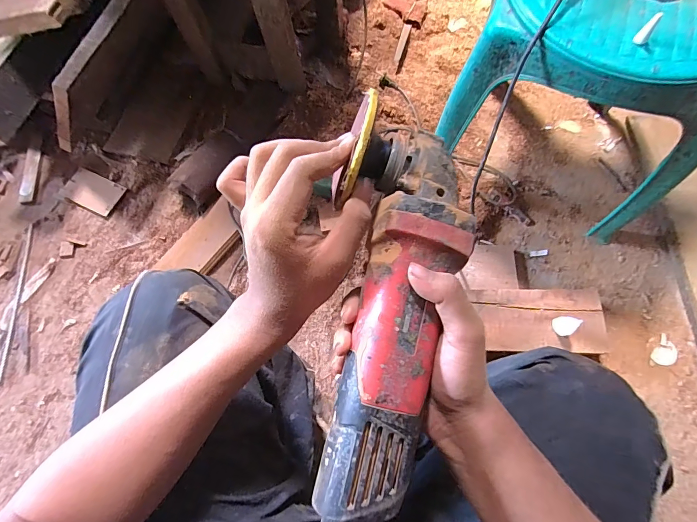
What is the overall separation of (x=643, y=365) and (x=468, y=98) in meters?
0.610

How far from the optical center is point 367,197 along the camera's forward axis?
26.1cm

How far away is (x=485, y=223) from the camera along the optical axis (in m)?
0.836

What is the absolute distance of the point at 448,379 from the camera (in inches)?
9.53

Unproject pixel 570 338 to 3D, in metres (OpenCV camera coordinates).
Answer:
(0.415, 0.146, 0.689)

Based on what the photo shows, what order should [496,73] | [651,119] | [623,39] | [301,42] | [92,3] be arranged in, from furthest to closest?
1. [301,42]
2. [651,119]
3. [92,3]
4. [496,73]
5. [623,39]

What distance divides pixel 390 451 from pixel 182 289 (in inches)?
9.90

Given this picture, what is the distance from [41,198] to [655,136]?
1481mm

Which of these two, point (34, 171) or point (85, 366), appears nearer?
point (85, 366)

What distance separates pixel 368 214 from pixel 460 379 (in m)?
0.125

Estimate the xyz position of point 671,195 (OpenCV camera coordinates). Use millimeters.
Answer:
(695, -140, 792)

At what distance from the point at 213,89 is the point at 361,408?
39.14 inches

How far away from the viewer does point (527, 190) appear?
33.93 inches

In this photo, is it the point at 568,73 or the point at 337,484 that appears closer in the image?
the point at 337,484

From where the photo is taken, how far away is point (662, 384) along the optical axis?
70.3 centimetres

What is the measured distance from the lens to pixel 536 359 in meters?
0.357

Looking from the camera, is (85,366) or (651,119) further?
(651,119)

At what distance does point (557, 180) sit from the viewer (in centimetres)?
87.5

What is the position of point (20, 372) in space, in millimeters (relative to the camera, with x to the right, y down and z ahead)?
(-691, 234, 775)

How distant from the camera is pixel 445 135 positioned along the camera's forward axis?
0.696 metres

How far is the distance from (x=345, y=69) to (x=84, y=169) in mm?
720

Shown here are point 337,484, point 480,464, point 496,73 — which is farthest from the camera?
point 496,73

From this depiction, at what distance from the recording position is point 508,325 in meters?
0.708
